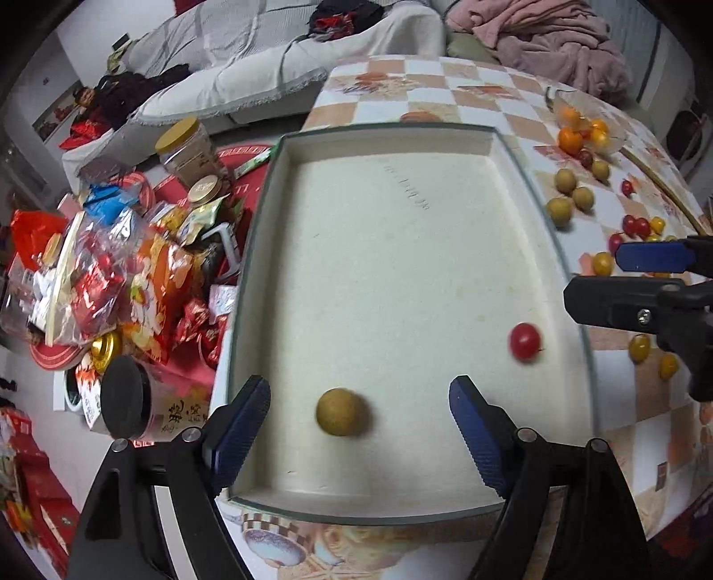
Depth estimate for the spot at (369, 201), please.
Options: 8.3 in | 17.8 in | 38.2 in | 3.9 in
8.3 in
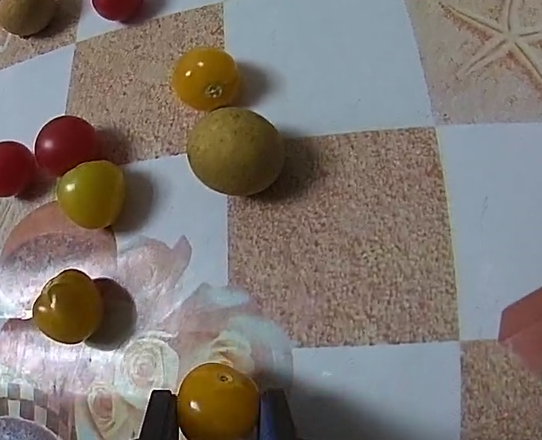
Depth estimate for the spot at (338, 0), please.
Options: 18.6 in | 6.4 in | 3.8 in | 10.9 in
6.4 in
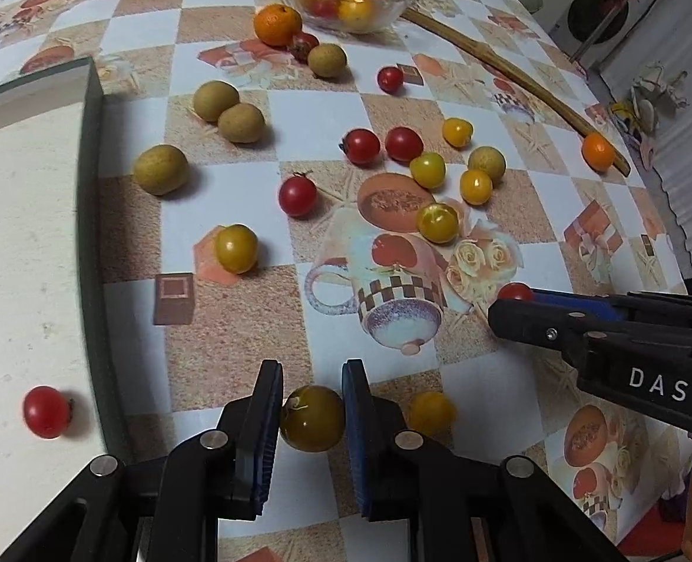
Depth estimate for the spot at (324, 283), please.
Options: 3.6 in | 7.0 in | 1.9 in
7.0 in
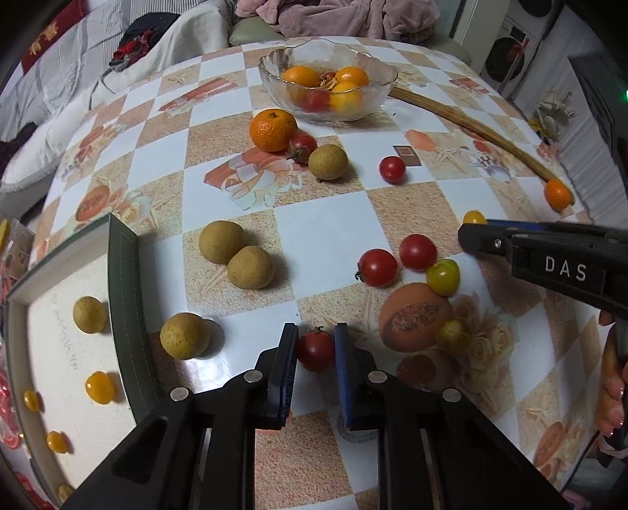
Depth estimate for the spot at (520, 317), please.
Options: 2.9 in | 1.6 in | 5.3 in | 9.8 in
5.3 in
